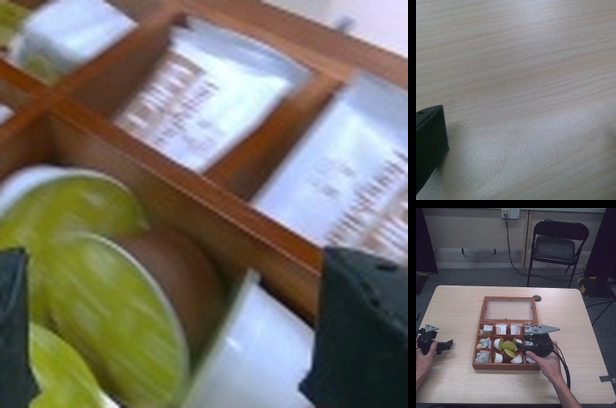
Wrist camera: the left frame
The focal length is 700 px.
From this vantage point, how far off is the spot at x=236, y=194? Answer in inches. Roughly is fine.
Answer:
about 8 in
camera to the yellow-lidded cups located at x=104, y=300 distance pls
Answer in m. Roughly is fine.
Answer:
about 0.18 m
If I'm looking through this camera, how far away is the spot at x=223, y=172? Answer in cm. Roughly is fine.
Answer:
about 20 cm
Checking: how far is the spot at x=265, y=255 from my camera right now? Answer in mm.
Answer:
about 182 mm
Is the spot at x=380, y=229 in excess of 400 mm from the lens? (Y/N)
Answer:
N
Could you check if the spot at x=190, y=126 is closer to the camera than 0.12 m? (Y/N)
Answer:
N
